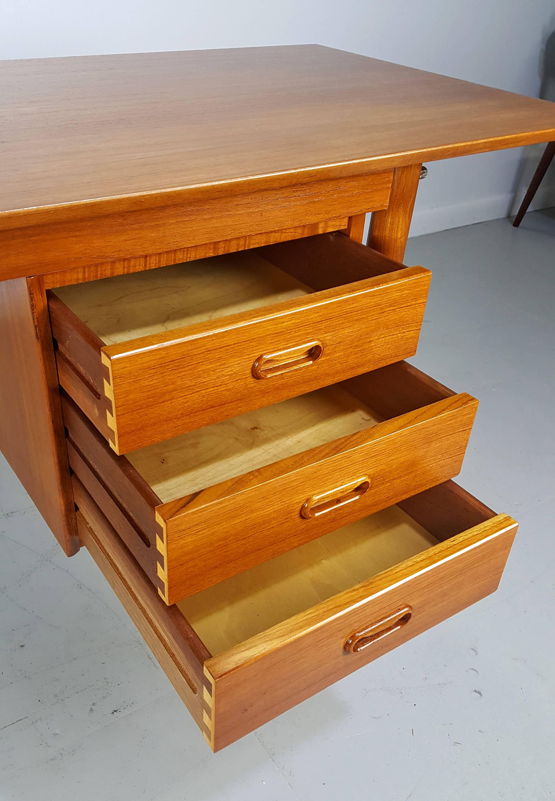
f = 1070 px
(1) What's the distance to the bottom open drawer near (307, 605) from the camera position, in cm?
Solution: roughly 131.0 cm
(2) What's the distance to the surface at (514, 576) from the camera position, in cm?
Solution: roughly 169.4 cm
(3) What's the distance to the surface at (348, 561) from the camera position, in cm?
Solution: roughly 137.0 cm
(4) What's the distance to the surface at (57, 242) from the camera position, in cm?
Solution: roughly 114.1 cm
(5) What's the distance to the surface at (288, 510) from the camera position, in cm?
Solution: roughly 121.9 cm
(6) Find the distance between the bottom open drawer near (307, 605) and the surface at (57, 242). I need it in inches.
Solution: roughly 20.8 in
